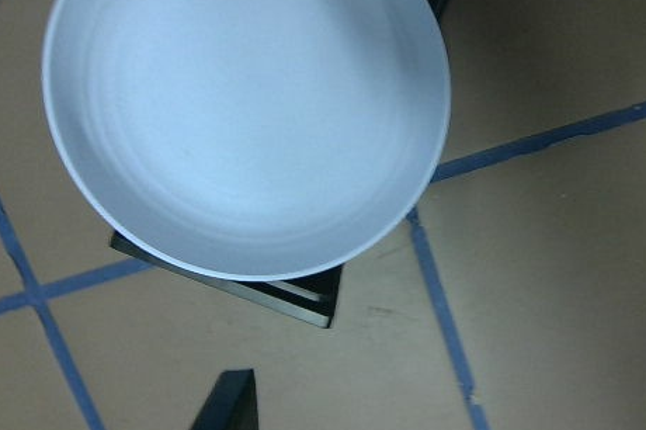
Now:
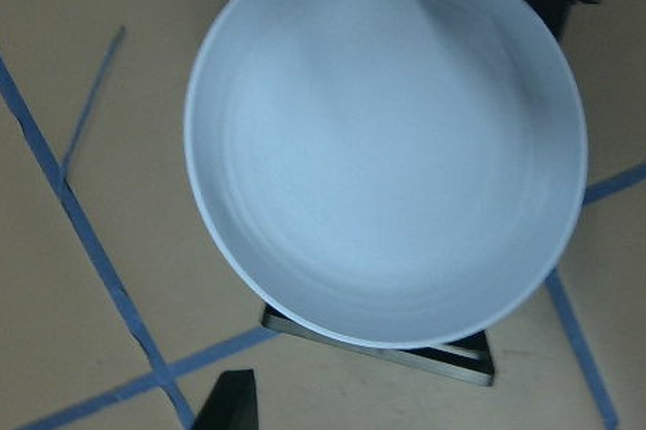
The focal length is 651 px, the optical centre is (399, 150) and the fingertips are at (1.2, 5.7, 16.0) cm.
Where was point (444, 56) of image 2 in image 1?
[326, 14]
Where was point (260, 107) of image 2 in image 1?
[132, 39]
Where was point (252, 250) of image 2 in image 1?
[106, 177]
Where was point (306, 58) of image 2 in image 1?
out of view
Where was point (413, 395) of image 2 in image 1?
[277, 339]
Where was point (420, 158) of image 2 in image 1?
[292, 107]
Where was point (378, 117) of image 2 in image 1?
[253, 63]
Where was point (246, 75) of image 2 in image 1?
[124, 7]
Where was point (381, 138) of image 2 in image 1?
[253, 84]
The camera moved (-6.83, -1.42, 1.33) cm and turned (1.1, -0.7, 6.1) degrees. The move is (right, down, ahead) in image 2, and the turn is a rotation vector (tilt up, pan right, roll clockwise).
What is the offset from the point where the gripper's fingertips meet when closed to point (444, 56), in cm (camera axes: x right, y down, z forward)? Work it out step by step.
Match in image 1: (326, 14)
Lens distortion: small
With the camera's turn undone = (326, 14) rotated by (-1.1, 0.7, -6.1) degrees = (321, 35)
Disparity in x = 321 − 444 = -123 px
Pixels from centre = 321 − 399 = -78 px
Depth = (focal length × move right − pixels from centre × move ahead) ÷ disparity = (651 × (-6.83) − (-78) × 1.33) ÷ (-123) = (-4446.33 − (-103.74)) ÷ (-123) = -4342.59 ÷ (-123) = 35.3 cm
Right of the camera = (x − centre x) × depth ÷ focal length = (444 − 399) × 35.3 ÷ 651 = 2.4 cm
Down from the camera = (y − centre y) × depth ÷ focal length = (56 − 150) × 35.3 ÷ 651 = -5.1 cm
From the fingertips = (right, down, depth) − fingertips = (2.4, -5.1, 35.3) − (1.2, 5.7, 16.0) = (1.2, -10.8, 19.3) cm
Would closing now pinch that exact spot? no
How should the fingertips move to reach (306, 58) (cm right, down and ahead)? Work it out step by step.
Match in image 1: out of view, so can't triangulate
Depth by eye ≈ 34.7 cm
Right of the camera = (x − centre x) × depth ÷ focal length = (306 − 399) × 34.7 ÷ 651 = -5.0 cm
Down from the camera = (y − centre y) × depth ÷ focal length = (58 − 150) × 34.7 ÷ 651 = -4.9 cm
From the fingertips = (right, down, depth) − fingertips = (-5.0, -4.9, 34.7) − (1.2, 5.7, 16.0) = (-6.2, -10.6, 18.7) cm
Would closing now pinch that exact spot? no
